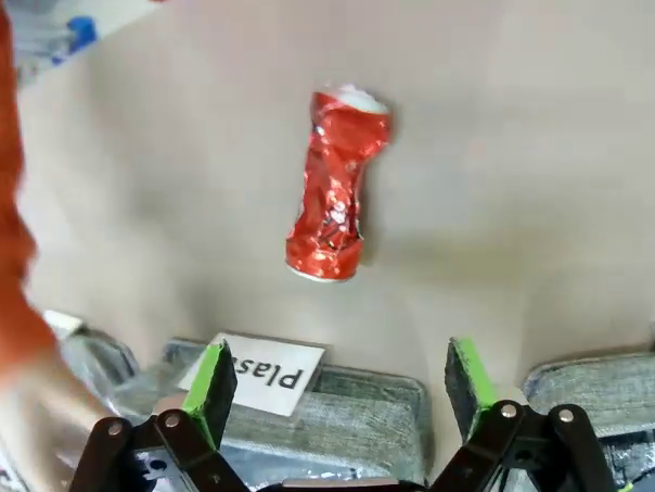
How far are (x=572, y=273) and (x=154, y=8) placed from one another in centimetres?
45.2

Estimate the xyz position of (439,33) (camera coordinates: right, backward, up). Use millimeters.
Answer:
(79, -241, 150)

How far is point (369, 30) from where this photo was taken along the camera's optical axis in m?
0.259

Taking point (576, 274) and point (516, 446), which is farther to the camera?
point (576, 274)

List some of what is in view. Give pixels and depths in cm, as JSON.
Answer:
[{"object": "red can", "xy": [332, 198], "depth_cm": 25.4}]

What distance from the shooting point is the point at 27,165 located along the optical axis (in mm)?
472

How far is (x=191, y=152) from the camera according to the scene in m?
0.341

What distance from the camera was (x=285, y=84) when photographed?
293 millimetres

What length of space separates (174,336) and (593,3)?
1.613ft

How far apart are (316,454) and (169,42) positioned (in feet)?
1.240

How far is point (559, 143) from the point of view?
22.7 cm

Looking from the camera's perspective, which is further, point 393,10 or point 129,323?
point 129,323

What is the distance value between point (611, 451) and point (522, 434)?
8.61 inches

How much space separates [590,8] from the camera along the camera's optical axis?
193mm

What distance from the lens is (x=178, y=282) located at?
379 mm

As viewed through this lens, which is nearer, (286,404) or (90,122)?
(286,404)

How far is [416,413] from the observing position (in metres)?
0.288

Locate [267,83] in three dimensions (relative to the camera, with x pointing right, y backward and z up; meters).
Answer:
(-0.049, -0.299, 0.132)
